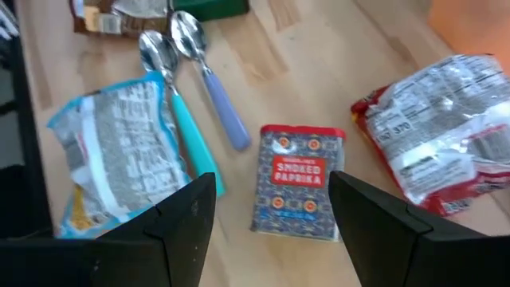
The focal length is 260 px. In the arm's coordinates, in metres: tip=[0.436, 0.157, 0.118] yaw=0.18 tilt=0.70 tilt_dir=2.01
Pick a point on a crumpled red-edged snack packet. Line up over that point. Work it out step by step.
Crumpled red-edged snack packet: at (442, 139)
Spot straight below the gripper: (292, 202)
Offset right in the image ~ 0.112 m
Offset up in the image ~ 0.045 m
Image right, in the arm's axes = (cos(yaw), sin(yaw)) = (cos(0.18), sin(0.18)) = (0.984, 0.179)
Image up, in the arm's axes = (-sin(yaw), cos(yaw)) = (-0.179, 0.984)
Move = offset right * image right + offset up * image up = 0.112 * (0.984, 0.179) + 0.045 * (-0.179, 0.984) = (0.102, 0.064) m
Target = tip + move = (0.436, 0.157) + (0.102, 0.064) = (0.538, 0.221) m
Length of the move = sqrt(0.102**2 + 0.064**2) = 0.120 m
Lined up already (within 0.02 m)? 0.120 >= 0.02, so no
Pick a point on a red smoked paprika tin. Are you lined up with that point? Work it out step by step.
Red smoked paprika tin: at (299, 179)
Spot straight below the gripper: (292, 202)
Offset right in the image ~ 0.006 m
Offset up in the image ~ 0.015 m
Image right, in the arm's axes = (cos(yaw), sin(yaw)) = (cos(0.18), sin(0.18)) = (0.984, 0.179)
Image up, in the arm's axes = (-sin(yaw), cos(yaw)) = (-0.179, 0.984)
Move = offset right * image right + offset up * image up = 0.006 * (0.984, 0.179) + 0.015 * (-0.179, 0.984) = (0.003, 0.016) m
Target = tip + move = (0.436, 0.157) + (0.003, 0.016) = (0.439, 0.173) m
Length of the move = sqrt(0.003**2 + 0.016**2) = 0.016 m
Lined up (within 0.02 m)? 0.016 < 0.02, so yes
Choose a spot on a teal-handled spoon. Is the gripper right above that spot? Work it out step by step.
Teal-handled spoon: at (179, 119)
Spot straight below the gripper: (292, 202)
Offset right in the image ~ -0.106 m
Offset up in the image ~ 0.080 m
Image right, in the arm's axes = (cos(yaw), sin(yaw)) = (cos(0.18), sin(0.18)) = (0.984, 0.179)
Image up, in the arm's axes = (-sin(yaw), cos(yaw)) = (-0.179, 0.984)
Move = offset right * image right + offset up * image up = -0.106 * (0.984, 0.179) + 0.080 * (-0.179, 0.984) = (-0.119, 0.060) m
Target = tip + move = (0.436, 0.157) + (-0.119, 0.060) = (0.317, 0.217) m
Length of the move = sqrt((-0.119)**2 + 0.060**2) = 0.133 m
Lined up (within 0.02 m)? 0.133 >= 0.02, so no
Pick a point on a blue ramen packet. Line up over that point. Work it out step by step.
Blue ramen packet: at (120, 163)
Spot straight below the gripper: (292, 202)
Offset right in the image ~ -0.127 m
Offset up in the image ~ 0.028 m
Image right, in the arm's axes = (cos(yaw), sin(yaw)) = (cos(0.18), sin(0.18)) = (0.984, 0.179)
Image up, in the arm's axes = (-sin(yaw), cos(yaw)) = (-0.179, 0.984)
Move = offset right * image right + offset up * image up = -0.127 * (0.984, 0.179) + 0.028 * (-0.179, 0.984) = (-0.130, 0.005) m
Target = tip + move = (0.436, 0.157) + (-0.130, 0.005) = (0.306, 0.162) m
Length of the move = sqrt((-0.130)**2 + 0.005**2) = 0.130 m
Lined up already (within 0.02 m)? 0.130 >= 0.02, so no
